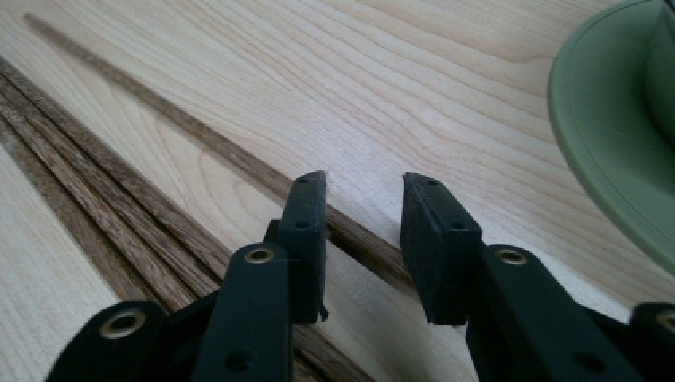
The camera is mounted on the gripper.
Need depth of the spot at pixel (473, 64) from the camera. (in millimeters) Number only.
148

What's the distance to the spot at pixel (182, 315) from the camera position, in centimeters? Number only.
6.2

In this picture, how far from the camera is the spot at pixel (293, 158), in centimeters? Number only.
12.9

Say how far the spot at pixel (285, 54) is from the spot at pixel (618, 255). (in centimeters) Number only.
14.7

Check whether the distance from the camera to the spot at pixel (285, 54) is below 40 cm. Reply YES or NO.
YES.

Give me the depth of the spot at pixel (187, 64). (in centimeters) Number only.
15.9

